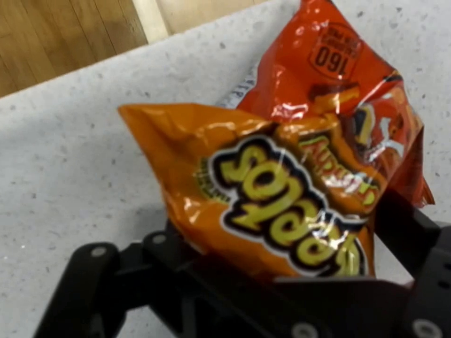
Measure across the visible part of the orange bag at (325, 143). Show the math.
Real size ≈ 8.9 cm
Edge pixels: (179, 230), (406, 97)
Size in the image = √((406 - 179)² + (230 - 97)²) = 263 px
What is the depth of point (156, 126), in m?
0.105
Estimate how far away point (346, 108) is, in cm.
11.1
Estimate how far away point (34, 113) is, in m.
0.143
